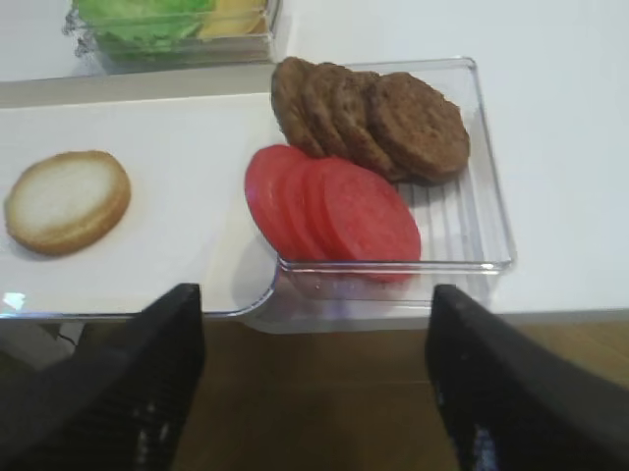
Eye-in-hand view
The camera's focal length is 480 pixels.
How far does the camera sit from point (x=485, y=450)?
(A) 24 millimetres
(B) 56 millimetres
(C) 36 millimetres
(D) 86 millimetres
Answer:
(D) 86 millimetres
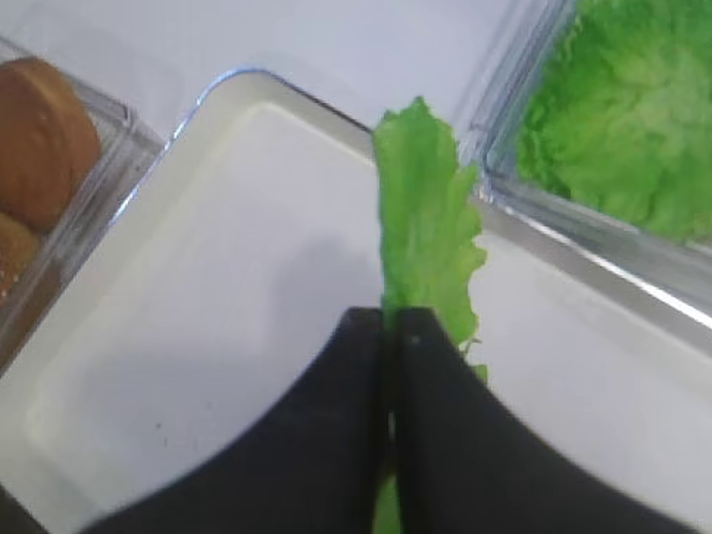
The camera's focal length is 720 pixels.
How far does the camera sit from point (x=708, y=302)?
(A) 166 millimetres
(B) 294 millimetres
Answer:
(B) 294 millimetres
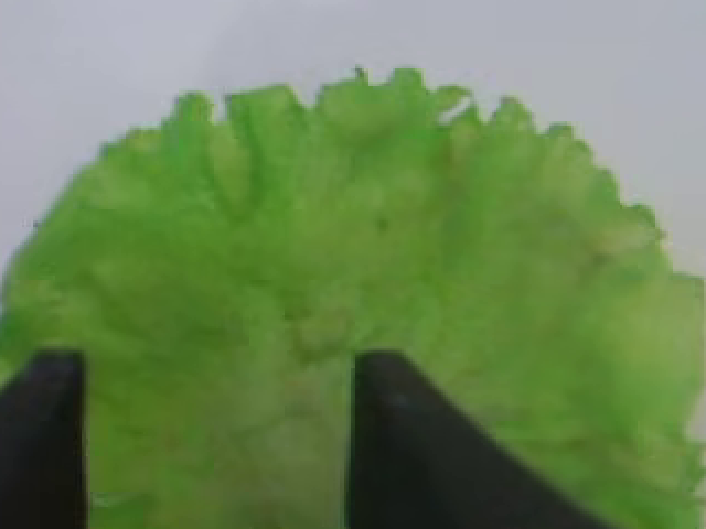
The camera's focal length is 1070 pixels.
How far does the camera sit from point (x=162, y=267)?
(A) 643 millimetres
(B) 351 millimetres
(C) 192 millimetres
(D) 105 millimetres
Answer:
(C) 192 millimetres
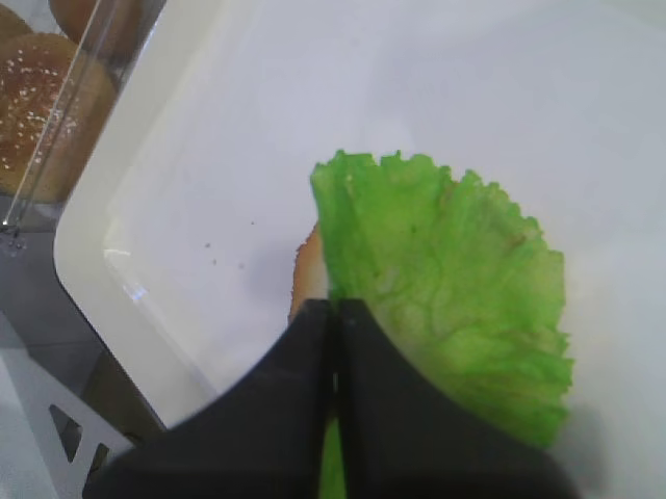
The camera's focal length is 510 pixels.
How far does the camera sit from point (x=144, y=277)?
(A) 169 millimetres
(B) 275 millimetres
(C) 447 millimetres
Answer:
(B) 275 millimetres
